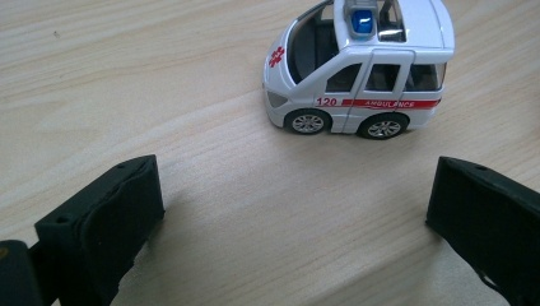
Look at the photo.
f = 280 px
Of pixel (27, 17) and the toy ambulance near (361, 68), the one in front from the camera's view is the toy ambulance near (361, 68).
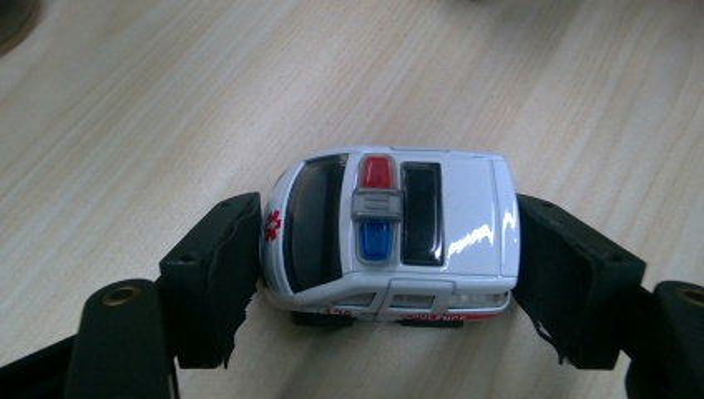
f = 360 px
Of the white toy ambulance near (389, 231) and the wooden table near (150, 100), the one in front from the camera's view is the white toy ambulance.
